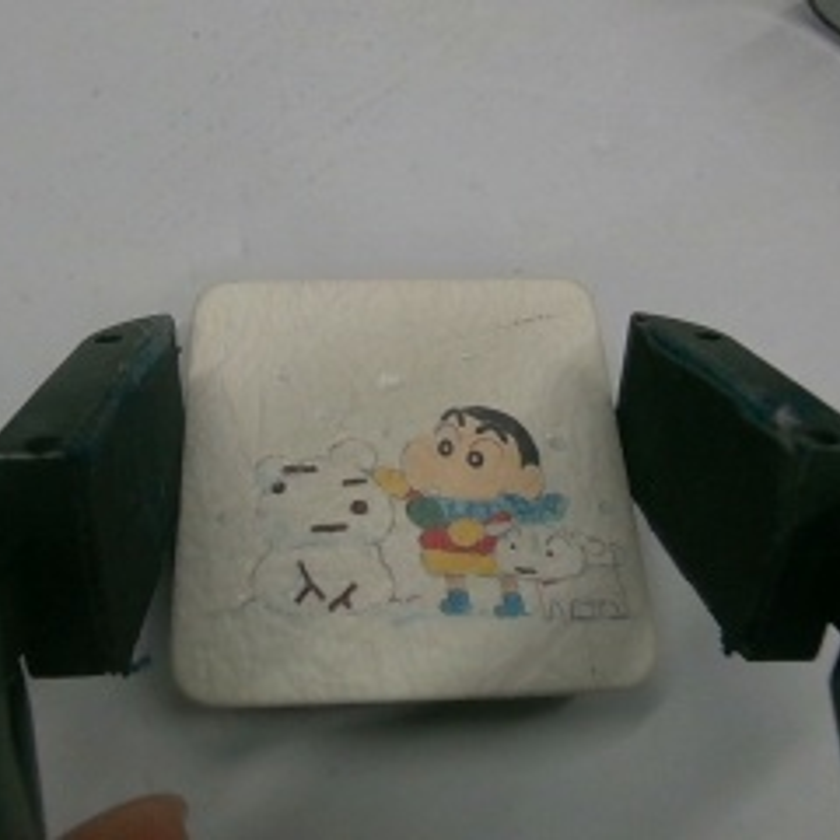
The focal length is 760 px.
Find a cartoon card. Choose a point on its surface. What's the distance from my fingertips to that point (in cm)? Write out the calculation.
Where the fingertips would meet: pixel (398, 387), depth: about 10.8 cm
Cartoon card: pixel (411, 565), depth: about 8.6 cm
Forward = object depth - fingertip depth = 8.6 - 10.8 = -2.2 cm
Right of the fingertips: about 0.1 cm
Down from the fingertips: about 2.1 cm
Total distance = sqrt(forward^2 + right^2 + down^2) = sqrt((-2.2)^2 + 0.1^2 + 2.1^2) = 3.0 cm
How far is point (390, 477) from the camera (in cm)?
9.0
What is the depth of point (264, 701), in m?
0.082
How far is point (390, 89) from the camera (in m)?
0.146
